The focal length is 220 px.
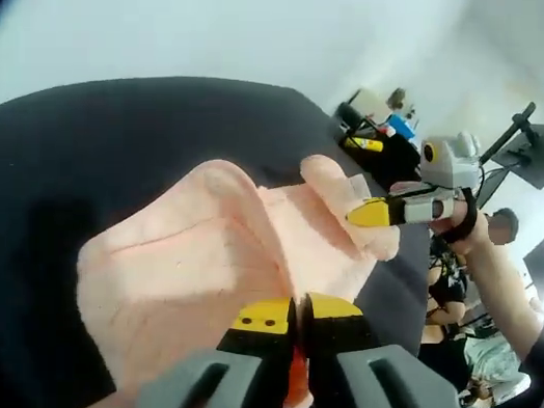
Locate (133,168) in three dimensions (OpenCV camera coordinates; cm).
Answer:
(-13.3, -3.2, 17.9)

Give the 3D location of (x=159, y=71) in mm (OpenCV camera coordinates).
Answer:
(-212, -237, 310)

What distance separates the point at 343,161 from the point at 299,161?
143 millimetres

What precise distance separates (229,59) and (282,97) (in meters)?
0.21

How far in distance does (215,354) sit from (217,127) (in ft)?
0.93

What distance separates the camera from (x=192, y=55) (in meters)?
0.42

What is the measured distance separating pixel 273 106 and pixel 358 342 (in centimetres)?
45.5

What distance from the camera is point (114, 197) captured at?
0.499 ft

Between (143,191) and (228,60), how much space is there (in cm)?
51.8

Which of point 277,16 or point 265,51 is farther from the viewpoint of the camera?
point 265,51

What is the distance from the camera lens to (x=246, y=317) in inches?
3.39

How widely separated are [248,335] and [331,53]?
3.815 feet

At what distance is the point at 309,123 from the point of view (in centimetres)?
48.0

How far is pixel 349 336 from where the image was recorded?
0.219ft

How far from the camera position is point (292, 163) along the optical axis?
0.32m

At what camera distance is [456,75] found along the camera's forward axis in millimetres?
1376

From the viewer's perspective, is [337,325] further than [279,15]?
No

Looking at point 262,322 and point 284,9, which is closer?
point 262,322

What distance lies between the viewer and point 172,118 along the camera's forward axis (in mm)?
252

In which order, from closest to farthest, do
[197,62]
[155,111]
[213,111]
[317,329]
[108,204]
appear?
1. [317,329]
2. [108,204]
3. [155,111]
4. [213,111]
5. [197,62]

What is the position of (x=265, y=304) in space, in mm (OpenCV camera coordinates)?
(-4, 48, 97)

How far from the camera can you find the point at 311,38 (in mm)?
730

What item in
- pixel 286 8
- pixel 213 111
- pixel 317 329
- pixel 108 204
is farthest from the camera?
pixel 286 8
